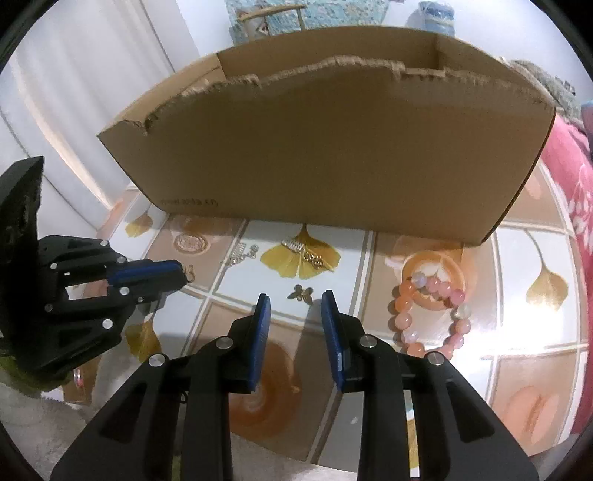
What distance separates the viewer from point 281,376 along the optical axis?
11.1 cm

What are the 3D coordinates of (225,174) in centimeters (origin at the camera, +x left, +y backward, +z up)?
(4.2, -13.1, 4.4)

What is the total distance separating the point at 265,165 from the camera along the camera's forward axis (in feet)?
0.386

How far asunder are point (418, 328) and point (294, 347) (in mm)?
71

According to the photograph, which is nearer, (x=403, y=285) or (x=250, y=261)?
(x=403, y=285)

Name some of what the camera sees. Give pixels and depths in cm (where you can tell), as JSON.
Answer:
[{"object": "gold butterfly charm", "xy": [301, 292], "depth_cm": 13.6}, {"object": "earring", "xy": [189, 273], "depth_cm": 16.0}, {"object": "pink bead bracelet", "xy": [431, 314]}]

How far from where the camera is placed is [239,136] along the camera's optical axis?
0.337 feet

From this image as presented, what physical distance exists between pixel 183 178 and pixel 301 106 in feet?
0.342

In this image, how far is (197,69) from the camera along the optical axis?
20.3cm

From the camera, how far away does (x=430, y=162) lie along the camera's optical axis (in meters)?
0.086

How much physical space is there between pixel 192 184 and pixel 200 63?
0.202 metres

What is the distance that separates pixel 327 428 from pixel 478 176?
14.9cm

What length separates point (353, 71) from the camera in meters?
0.062

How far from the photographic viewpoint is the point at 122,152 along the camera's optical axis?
0.428 feet

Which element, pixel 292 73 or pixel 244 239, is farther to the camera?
pixel 244 239

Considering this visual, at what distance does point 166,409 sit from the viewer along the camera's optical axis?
0.048 m

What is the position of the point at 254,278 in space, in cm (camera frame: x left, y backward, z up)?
(2.6, -14.7, -2.2)

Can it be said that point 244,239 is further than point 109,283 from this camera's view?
Yes
